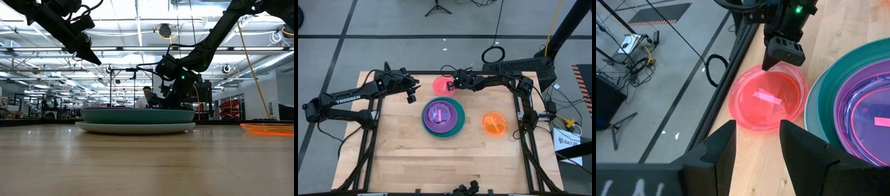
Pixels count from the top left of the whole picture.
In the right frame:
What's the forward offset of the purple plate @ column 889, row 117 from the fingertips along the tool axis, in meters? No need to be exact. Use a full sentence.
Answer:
Moving straight along its axis, the tool tip reaches the level of the purple plate @ column 889, row 117 after 0.12 m.
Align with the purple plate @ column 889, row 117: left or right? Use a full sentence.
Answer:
Horizontally, the purple plate @ column 889, row 117 is offset from the gripper to the right.
